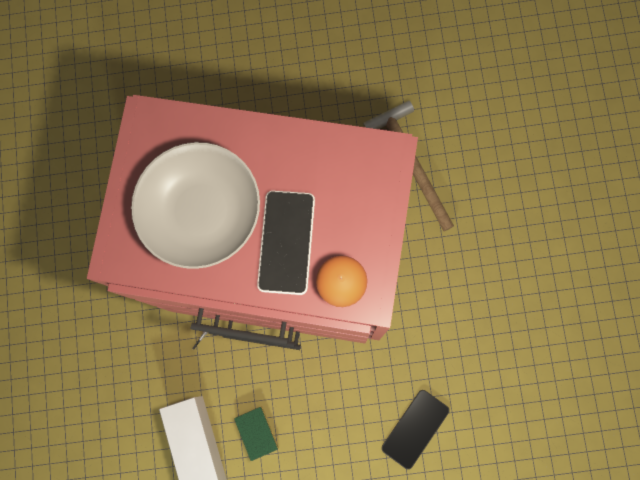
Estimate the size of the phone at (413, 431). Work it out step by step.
Real size ≈ 14.9 cm
Endpoints: (394, 460), (436, 398)
Size in the image = √((436 − 394)² + (460 − 398)²) = 75 px
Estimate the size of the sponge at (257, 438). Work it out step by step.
Real size ≈ 8.7 cm
Endpoints: (248, 412), (264, 454)
Size in the image = √((264 − 248)² + (454 − 412)²) = 45 px
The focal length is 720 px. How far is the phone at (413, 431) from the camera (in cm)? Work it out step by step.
Depth = focal length × real size ÷ size in the image = 720 × 14.9 ÷ 75 = 143.0 cm
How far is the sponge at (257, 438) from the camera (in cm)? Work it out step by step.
Depth = focal length × real size ÷ size in the image = 720 × 8.7 ÷ 45 = 139.2 cm
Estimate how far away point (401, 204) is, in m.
1.072
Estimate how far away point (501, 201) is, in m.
1.512
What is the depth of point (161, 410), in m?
1.389
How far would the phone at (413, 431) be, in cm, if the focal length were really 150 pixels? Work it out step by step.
Depth = focal length × real size ÷ size in the image = 150 × 14.9 ÷ 75 = 29.8 cm
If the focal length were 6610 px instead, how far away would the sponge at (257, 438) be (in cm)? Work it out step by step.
Depth = focal length × real size ÷ size in the image = 6610 × 8.7 ÷ 45 = 1277.9 cm
